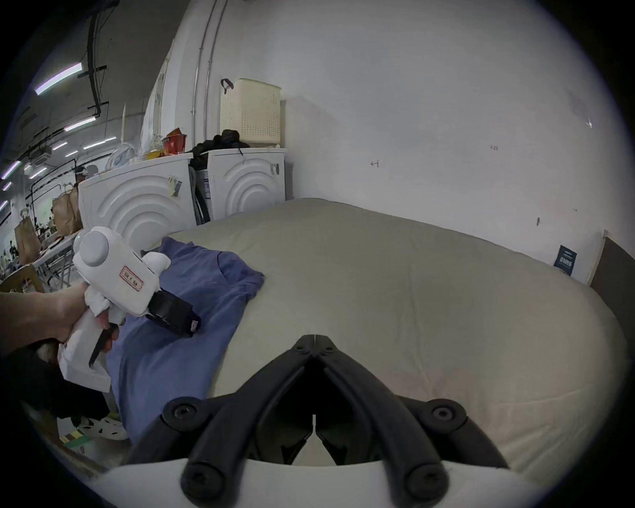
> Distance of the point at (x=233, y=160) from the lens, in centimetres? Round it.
86 centimetres
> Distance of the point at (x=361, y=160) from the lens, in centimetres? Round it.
99 centimetres
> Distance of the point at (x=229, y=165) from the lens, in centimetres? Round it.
85 centimetres
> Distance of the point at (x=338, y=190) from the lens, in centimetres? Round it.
115 centimetres
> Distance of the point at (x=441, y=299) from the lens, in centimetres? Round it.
32 centimetres
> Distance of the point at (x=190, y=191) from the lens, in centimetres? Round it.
73 centimetres
